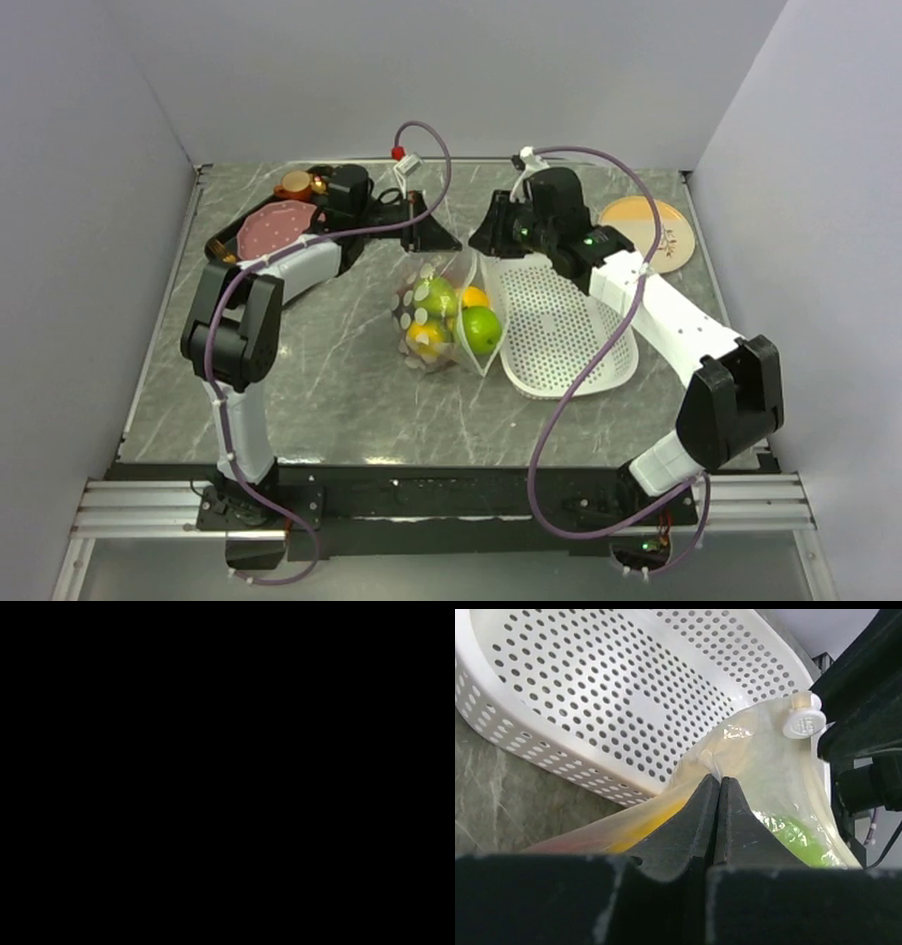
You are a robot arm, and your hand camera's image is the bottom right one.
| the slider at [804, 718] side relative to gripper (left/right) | Right. |
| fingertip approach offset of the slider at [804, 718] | 2 cm. |
